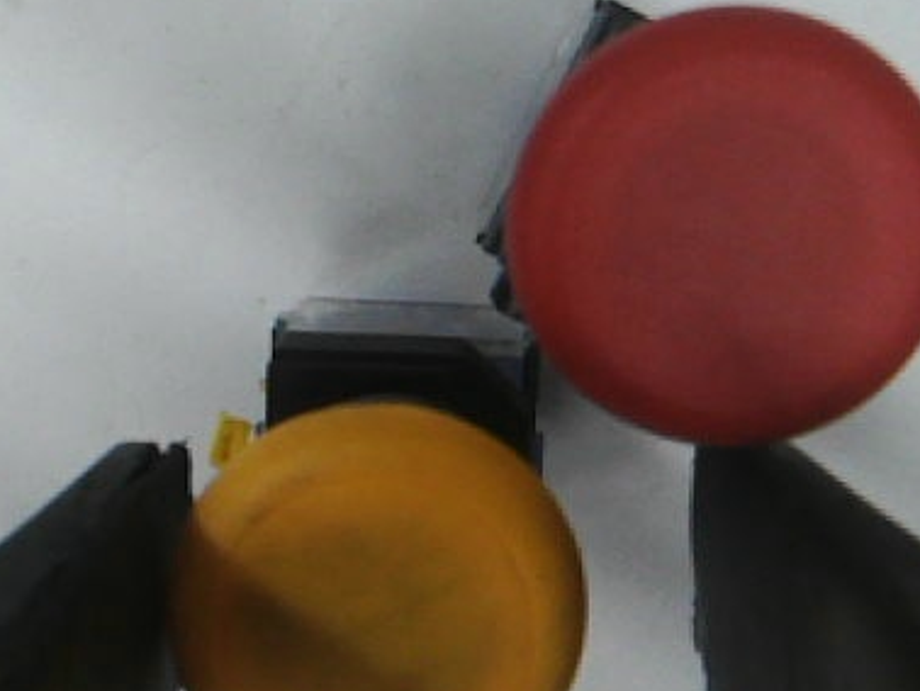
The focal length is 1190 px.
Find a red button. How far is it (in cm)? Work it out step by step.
Location: (733, 203)
Opposite edges: (731, 8), (731, 441)
Size in pixels = 441 - 8 = 433 px
Real size ~ 3.8 cm
Distance from the camera = focal length * real size / size in pixels = 1190 * 3.8 / 433 = 10.4 cm
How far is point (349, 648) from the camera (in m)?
0.109
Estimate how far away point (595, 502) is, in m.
0.184
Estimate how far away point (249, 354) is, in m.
0.181
